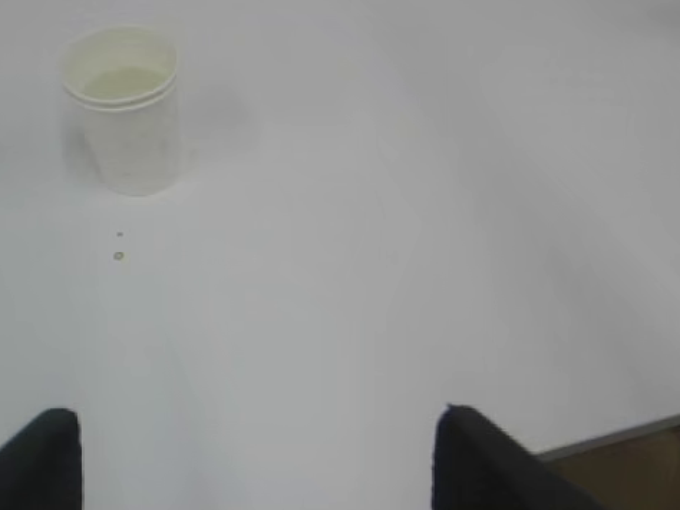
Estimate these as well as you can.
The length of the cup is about 105 millimeters.
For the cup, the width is 57 millimeters.
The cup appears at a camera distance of 461 millimeters.
